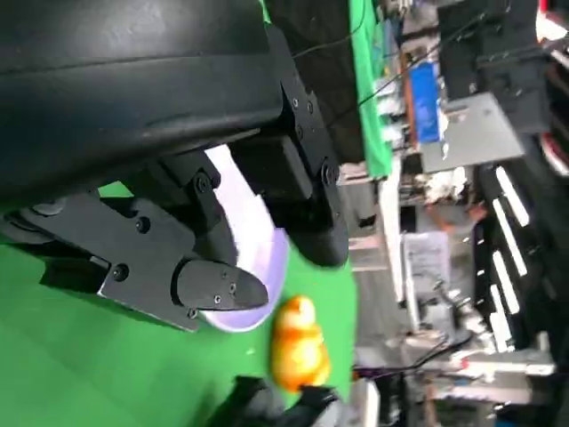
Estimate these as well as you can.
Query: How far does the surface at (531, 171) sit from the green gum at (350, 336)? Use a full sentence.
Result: The camera can't see the green gum from here.
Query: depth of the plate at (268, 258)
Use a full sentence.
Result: The camera is separated from the plate at (268, 258) by 0.37 m.
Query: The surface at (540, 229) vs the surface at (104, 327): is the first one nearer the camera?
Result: no
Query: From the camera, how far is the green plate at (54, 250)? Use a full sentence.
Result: This photo doesn't show any green plate.
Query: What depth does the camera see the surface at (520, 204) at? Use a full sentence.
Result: The camera depth at the surface at (520, 204) is 5.11 m.
